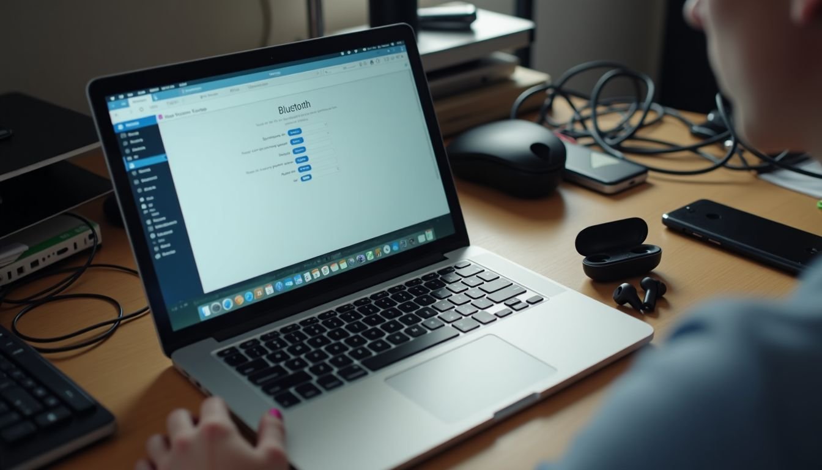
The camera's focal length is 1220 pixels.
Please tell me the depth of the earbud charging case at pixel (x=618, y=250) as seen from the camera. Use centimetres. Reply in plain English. In camera coordinates, the earbud charging case at pixel (x=618, y=250) has a depth of 107.1 cm.
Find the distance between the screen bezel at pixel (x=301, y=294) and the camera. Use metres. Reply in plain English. The camera is separated from the screen bezel at pixel (x=301, y=294) by 0.986 m.
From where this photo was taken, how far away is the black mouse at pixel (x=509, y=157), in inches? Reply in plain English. The range from the camera to the black mouse at pixel (x=509, y=157) is 46.8 in.
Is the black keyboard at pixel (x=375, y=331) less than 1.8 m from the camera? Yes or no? Yes
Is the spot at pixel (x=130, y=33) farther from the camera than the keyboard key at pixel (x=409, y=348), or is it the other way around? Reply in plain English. Between the spot at pixel (x=130, y=33) and the keyboard key at pixel (x=409, y=348), the object deeper in the scene is the spot at pixel (x=130, y=33).
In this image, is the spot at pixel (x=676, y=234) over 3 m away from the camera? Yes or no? No
